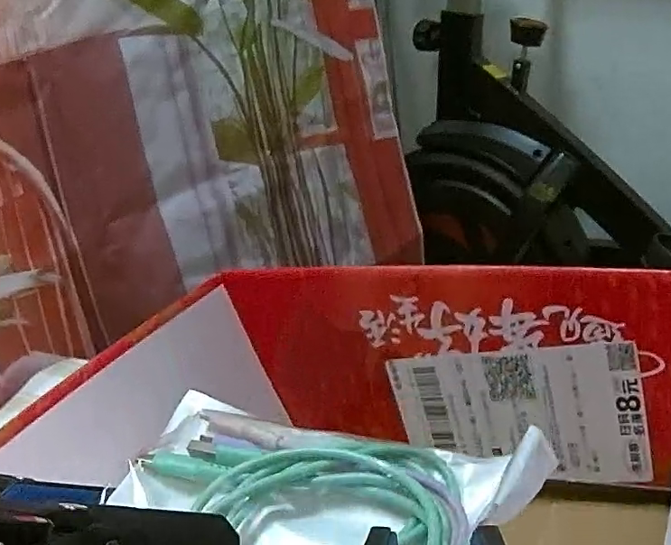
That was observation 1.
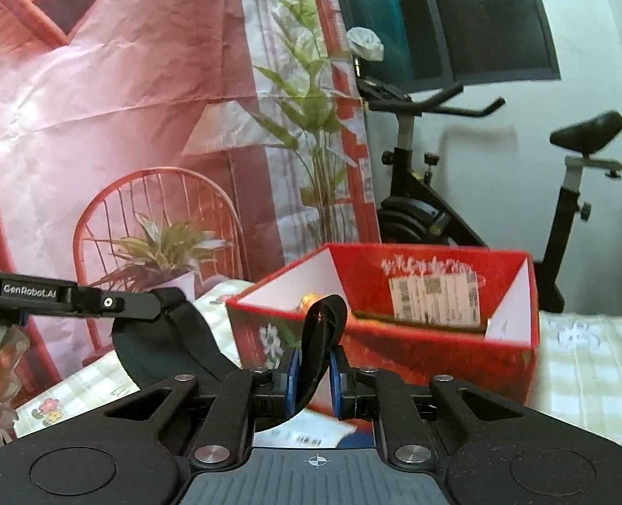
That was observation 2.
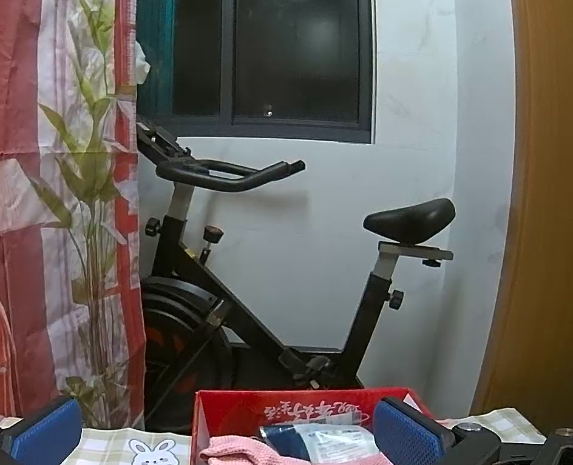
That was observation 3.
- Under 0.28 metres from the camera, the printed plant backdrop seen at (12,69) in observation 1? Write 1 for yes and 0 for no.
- 0
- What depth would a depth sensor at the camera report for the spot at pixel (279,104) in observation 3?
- 1.57 metres from the camera.
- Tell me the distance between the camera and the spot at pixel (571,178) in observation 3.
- Roughly 0.78 metres.
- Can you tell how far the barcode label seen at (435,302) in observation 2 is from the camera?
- Roughly 0.46 metres from the viewpoint.
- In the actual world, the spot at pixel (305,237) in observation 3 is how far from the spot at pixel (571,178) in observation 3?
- Somewhere around 0.88 metres.
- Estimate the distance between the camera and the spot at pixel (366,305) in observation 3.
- The spot at pixel (366,305) in observation 3 sits about 1.20 metres away.
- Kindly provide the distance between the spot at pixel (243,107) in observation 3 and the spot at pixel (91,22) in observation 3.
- It comes to 0.79 metres.
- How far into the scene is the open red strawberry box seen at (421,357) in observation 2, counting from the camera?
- 0.25 metres, roughly.
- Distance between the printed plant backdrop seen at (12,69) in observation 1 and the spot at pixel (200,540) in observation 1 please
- About 0.61 metres, straight-line.
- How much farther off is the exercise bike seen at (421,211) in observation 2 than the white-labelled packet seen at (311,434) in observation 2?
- Just about 0.85 metres.
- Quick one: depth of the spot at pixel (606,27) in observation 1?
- Close to 1.07 metres.
